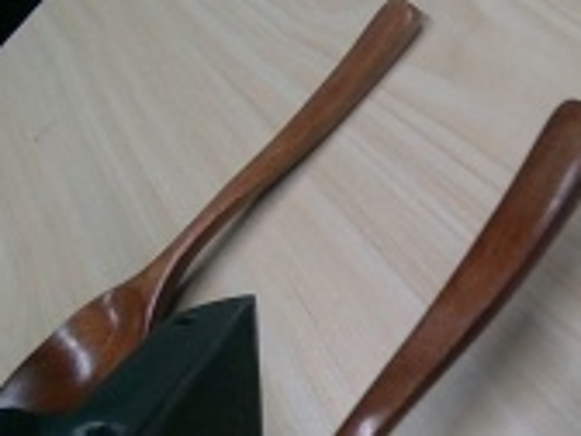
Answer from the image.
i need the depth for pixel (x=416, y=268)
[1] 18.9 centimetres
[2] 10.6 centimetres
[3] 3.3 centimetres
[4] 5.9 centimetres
1
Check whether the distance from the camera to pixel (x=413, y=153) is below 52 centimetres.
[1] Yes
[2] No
1
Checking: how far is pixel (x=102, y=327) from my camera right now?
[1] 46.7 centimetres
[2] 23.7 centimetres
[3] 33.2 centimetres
2
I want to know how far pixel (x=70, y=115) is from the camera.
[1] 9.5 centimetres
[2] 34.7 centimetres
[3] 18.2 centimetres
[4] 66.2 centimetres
2
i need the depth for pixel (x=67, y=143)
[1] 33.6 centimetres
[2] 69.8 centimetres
1
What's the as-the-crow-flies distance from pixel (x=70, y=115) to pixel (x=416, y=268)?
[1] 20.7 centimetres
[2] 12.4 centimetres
1
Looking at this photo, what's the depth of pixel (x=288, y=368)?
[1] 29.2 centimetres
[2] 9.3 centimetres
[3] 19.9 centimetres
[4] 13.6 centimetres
3
